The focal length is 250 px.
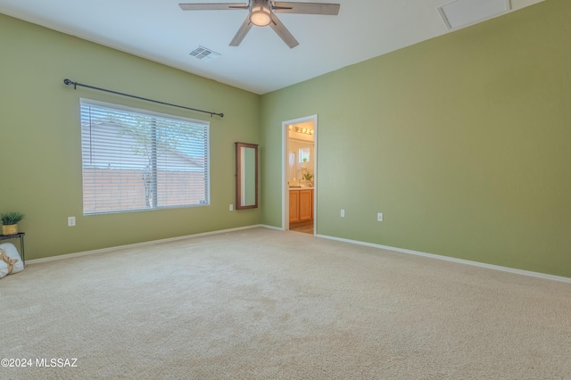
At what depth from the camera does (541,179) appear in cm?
266

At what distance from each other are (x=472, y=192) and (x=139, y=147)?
4634 mm

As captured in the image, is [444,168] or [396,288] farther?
[444,168]

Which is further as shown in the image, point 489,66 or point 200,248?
point 200,248

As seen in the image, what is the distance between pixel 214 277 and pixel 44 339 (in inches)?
51.2

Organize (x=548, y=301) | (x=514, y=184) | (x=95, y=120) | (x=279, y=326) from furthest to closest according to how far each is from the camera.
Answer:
(x=95, y=120)
(x=514, y=184)
(x=548, y=301)
(x=279, y=326)

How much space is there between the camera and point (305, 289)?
2.36m

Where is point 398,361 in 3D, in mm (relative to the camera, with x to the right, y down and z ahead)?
(631, 960, 1407)

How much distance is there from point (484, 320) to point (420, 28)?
3.18m

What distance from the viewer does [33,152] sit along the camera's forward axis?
3.02 m

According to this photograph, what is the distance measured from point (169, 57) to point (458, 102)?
13.5ft

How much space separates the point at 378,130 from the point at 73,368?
159 inches

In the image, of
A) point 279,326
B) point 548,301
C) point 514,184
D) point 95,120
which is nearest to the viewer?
point 279,326

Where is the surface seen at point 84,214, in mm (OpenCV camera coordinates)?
(-2694, 329, 3373)

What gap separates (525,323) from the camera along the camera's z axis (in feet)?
5.92

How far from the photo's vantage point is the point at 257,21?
7.39ft

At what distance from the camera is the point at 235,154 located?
203 inches

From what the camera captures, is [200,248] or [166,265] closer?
[166,265]

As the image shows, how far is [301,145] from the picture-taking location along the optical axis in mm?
6949

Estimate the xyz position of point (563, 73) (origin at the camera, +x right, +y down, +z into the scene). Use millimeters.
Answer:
(2802, -1174, 2539)

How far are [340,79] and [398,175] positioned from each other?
1.89 metres

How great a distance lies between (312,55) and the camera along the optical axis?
12.4 ft

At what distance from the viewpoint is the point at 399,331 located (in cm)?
170
